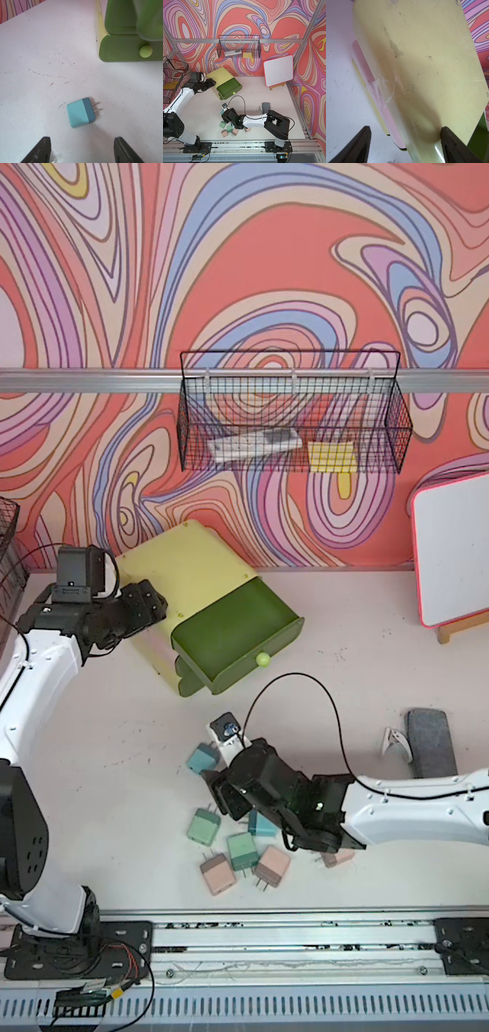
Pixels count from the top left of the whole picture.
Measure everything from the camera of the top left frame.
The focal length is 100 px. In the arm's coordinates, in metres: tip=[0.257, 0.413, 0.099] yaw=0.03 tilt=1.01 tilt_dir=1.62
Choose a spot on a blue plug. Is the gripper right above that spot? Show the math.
Blue plug: pixel (80, 112)
Going straight down, the gripper lands at: (85, 146)
Offset right in the picture: about -0.009 m
Offset up in the picture: about 0.048 m
Picture right, in the arm's axes = (cos(yaw), sin(yaw)) = (cos(0.03), sin(0.03)) = (1.000, 0.030)
Picture up, in the arm's axes = (-sin(yaw), cos(yaw)) = (-0.030, 1.000)
Move = offset right * picture right + offset up * picture up = -0.009 * (1.000, 0.030) + 0.048 * (-0.030, 1.000) = (-0.010, 0.048) m
New position = tip + move = (0.257, 0.413) + (-0.010, 0.048) = (0.247, 0.461) m
Length of the move = sqrt((-0.010)^2 + 0.048^2) = 0.049 m
Lined up (within 0.02 m)? 0.049 >= 0.02, so no
